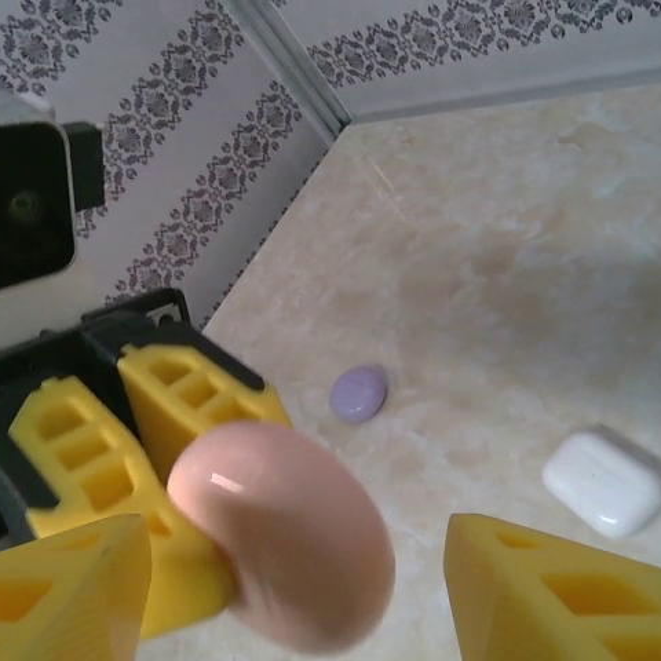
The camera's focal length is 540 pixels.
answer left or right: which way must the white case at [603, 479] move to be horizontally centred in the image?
Left.

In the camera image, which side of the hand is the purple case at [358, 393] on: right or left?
Right.

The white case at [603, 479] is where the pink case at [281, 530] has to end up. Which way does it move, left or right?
Right.

